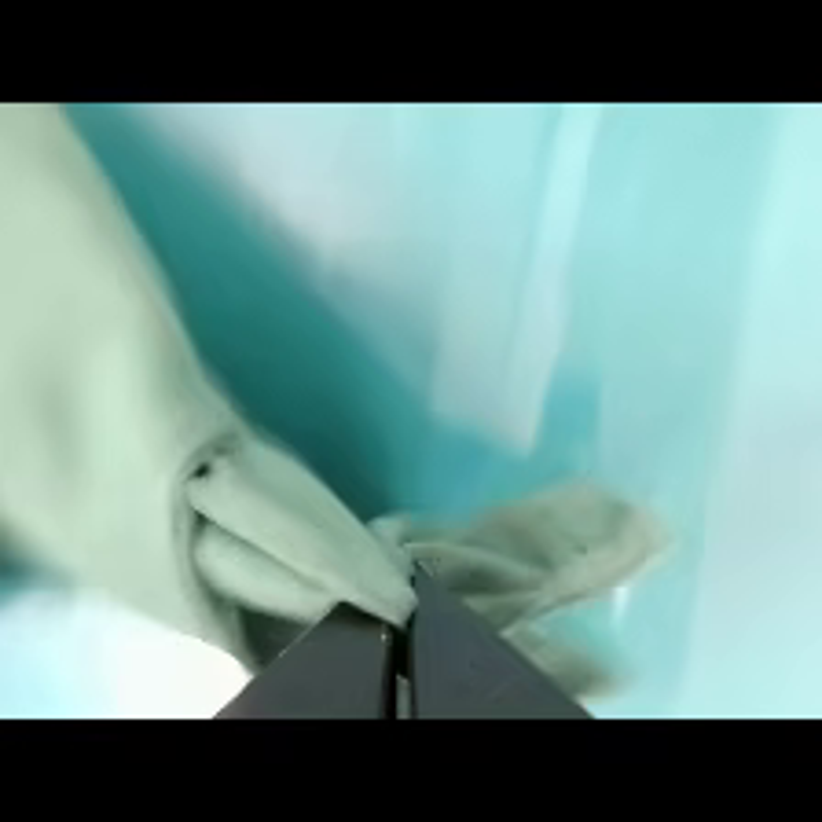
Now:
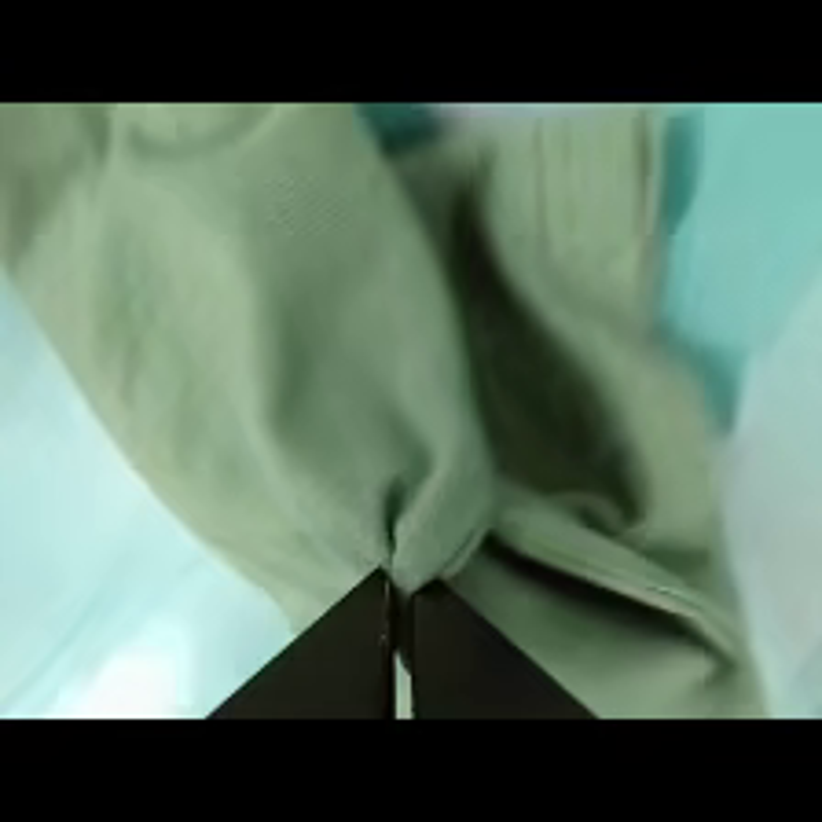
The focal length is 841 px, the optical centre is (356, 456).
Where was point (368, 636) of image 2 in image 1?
on the gripper
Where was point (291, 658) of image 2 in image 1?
on the gripper
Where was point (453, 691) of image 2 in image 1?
on the gripper
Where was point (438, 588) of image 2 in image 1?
on the gripper
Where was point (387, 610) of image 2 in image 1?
on the gripper
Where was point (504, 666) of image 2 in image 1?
on the gripper
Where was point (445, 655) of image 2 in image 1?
on the gripper
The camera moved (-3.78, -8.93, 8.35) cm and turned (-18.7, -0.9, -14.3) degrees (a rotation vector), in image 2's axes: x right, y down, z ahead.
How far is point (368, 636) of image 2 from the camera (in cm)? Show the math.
Same point in image 1: it moves with the camera, so can't triangulate
Depth by eye ≈ 13.0 cm
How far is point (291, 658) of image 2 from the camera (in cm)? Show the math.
Same point in image 1: it moves with the camera, so can't triangulate
Depth by eye ≈ 12.1 cm
